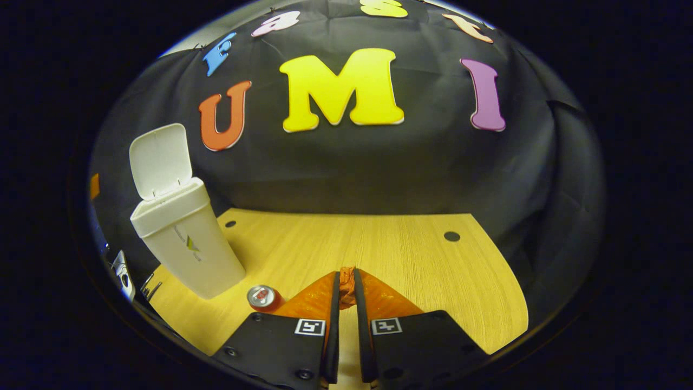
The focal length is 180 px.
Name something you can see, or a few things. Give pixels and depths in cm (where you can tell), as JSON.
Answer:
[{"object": "pop can", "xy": [262, 297], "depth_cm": 21.5}, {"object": "bin", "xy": [187, 246]}, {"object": "small orange crumpled paper", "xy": [347, 286], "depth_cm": 10.9}, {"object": "wooden table", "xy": [406, 254], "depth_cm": 43.8}]

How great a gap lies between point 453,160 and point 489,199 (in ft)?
0.86

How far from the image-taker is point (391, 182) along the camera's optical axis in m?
0.55

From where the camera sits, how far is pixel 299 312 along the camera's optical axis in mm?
72

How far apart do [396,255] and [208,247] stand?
46.3cm

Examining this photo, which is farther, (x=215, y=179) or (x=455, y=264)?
(x=215, y=179)

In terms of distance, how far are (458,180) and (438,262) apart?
1.048ft

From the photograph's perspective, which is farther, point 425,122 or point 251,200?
point 251,200

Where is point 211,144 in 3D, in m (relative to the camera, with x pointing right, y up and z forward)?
(-0.578, 0.262, 0.528)

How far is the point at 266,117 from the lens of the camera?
1.564 ft

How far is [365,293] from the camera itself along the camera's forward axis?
96mm

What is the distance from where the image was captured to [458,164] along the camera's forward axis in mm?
473

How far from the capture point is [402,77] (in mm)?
360

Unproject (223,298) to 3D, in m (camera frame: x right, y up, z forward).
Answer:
(-0.308, -0.275, 0.277)

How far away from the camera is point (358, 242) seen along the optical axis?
50.4 cm

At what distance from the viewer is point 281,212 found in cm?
70.2

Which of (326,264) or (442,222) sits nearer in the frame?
(326,264)

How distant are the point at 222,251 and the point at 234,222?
0.40 m
